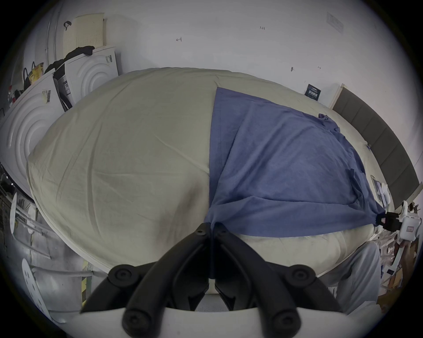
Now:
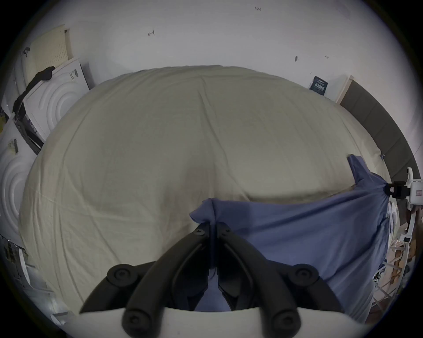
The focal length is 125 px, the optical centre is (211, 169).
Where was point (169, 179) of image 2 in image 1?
[198, 105]
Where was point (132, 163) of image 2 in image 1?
[175, 100]
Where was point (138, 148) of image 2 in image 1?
[178, 96]
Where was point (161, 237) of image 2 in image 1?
[191, 120]
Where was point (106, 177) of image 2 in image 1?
[155, 104]
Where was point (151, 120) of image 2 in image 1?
[185, 88]
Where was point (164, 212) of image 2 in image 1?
[194, 113]
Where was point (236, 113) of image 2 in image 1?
[236, 91]
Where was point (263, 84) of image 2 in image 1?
[259, 83]
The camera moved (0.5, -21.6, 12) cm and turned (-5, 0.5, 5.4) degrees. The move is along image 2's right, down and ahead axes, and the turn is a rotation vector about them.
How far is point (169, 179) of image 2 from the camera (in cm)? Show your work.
Match in image 1: (198, 105)
Lens distortion: too large to triangulate
Depth ≈ 17.9 cm
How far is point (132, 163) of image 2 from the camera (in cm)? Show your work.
Match in image 1: (175, 100)
Lens distortion: too large to triangulate
Depth ≈ 19.0 cm
